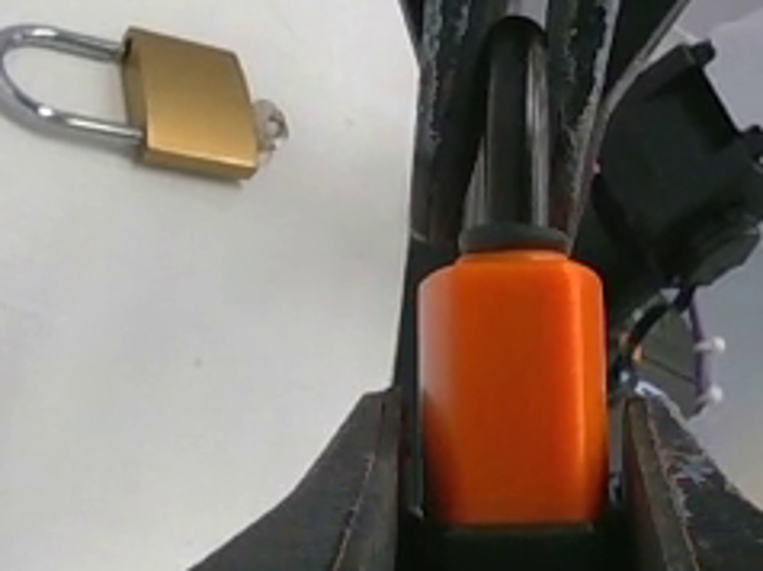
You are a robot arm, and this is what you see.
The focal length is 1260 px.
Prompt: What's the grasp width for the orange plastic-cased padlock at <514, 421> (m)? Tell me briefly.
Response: The width of the orange plastic-cased padlock at <514, 421> is 0.018 metres.

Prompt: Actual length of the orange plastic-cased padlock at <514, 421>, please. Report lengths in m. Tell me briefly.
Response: Tip to tip, the orange plastic-cased padlock at <514, 421> measures about 0.027 metres.

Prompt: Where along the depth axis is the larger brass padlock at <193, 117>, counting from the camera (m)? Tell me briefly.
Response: The larger brass padlock at <193, 117> is at a depth of 0.525 metres.

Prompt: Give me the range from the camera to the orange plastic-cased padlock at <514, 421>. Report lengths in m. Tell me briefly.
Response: The orange plastic-cased padlock at <514, 421> is at a depth of 0.122 metres.

